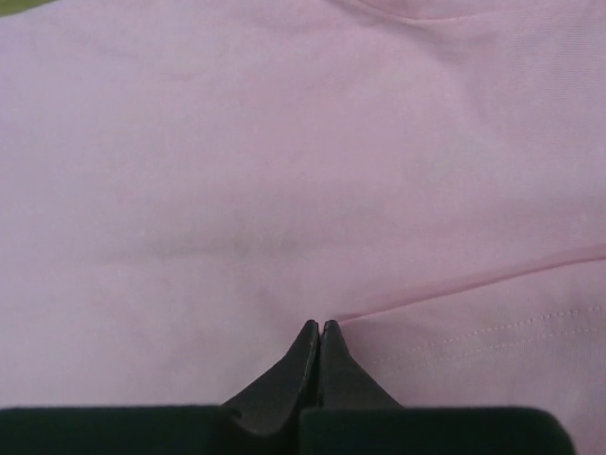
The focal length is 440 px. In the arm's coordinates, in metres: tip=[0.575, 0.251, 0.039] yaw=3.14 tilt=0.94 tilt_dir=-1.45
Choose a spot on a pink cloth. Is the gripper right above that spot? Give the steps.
Pink cloth: at (457, 179)
Spot straight below the gripper: (330, 327)
Gap right in the picture ≈ 0.047 m
Gap up in the picture ≈ 0.053 m
Picture right, in the arm's axes = (cos(yaw), sin(yaw)) = (cos(3.14), sin(3.14)) = (-1.000, 0.002)
Picture up, in the arm's axes = (-sin(yaw), cos(yaw)) = (-0.002, -1.000)
Move = gap right × picture right + gap up × picture up = 0.047 × (-1.000, 0.002) + 0.053 × (-0.002, -1.000) = (-0.047, -0.053) m
Target = tip + move = (0.575, 0.251) + (-0.047, -0.053) = (0.528, 0.198) m
Distance to move = √((-0.047)² + (-0.053)²) = 0.071 m
Lined up (within 0.02 m)? 0.071 ≥ 0.02, so no
